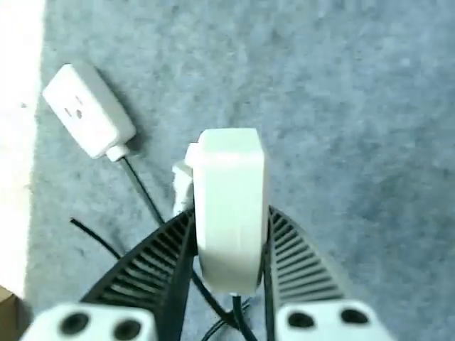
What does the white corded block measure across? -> About 2.4 cm
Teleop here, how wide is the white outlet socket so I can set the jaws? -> About 3.5 cm
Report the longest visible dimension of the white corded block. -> About 6.0 cm
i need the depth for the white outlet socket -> About 17.8 cm
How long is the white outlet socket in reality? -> About 5.2 cm
